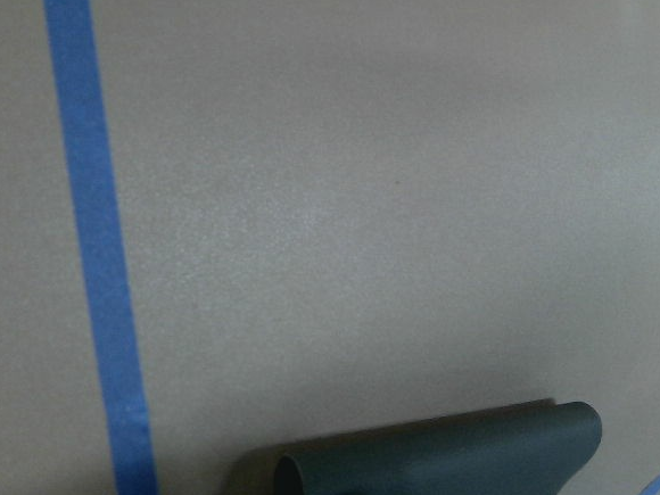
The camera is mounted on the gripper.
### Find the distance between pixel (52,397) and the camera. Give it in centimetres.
Roughly 12.6 cm from the viewpoint.

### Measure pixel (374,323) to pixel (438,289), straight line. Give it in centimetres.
Just about 3.5 cm.

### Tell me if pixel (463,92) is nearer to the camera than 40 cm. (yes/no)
Yes

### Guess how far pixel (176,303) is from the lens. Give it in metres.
It's roughly 0.143 m from the lens.

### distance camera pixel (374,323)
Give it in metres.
0.187 m from the camera.

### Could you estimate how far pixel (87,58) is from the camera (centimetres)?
Close to 12.7 cm.

